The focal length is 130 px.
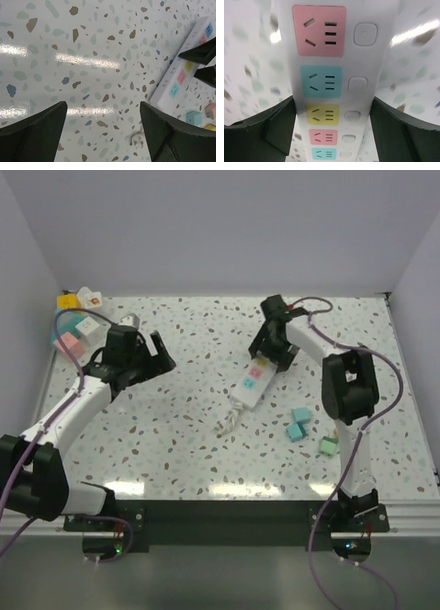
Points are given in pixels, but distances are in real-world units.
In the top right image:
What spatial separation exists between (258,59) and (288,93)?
0.186 ft

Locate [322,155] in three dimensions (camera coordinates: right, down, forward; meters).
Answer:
(-0.017, 0.102, 0.185)

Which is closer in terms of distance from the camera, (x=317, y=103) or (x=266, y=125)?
(x=266, y=125)

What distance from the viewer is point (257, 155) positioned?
0.235ft

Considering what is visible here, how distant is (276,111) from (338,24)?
0.076 meters

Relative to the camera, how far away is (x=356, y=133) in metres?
0.155

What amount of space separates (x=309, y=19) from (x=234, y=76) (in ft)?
0.517

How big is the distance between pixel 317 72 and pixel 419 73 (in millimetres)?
107

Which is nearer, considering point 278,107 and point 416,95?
point 278,107

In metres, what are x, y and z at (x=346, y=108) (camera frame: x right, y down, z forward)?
(0.012, 0.025, 0.131)

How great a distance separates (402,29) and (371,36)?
0.157 ft

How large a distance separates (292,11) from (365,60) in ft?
0.194

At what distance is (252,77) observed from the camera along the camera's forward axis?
17.6cm

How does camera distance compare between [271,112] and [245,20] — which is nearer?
[271,112]

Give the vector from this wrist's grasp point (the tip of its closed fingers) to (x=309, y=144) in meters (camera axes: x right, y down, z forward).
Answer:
(-0.031, 0.061, 0.020)

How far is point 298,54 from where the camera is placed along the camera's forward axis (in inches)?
3.91

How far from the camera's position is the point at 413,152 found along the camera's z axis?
6.6cm

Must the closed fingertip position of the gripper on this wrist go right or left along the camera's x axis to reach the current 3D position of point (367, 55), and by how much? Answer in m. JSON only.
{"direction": "right", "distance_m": 0.026}

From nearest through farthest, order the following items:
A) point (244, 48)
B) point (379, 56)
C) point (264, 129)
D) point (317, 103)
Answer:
point (264, 129), point (379, 56), point (317, 103), point (244, 48)

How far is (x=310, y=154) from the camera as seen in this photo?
0.599 ft

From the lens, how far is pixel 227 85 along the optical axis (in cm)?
19.2

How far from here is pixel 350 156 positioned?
7.29 inches

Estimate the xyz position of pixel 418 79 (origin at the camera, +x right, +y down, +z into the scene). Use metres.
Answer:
(0.090, -0.004, 0.141)

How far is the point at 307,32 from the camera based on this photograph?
0.090 meters

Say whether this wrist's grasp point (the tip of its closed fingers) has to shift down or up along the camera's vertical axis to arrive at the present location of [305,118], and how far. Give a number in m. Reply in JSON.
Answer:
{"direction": "down", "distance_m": 0.020}

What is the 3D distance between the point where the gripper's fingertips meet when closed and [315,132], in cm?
4.5

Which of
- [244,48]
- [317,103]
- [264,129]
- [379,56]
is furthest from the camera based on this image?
[244,48]
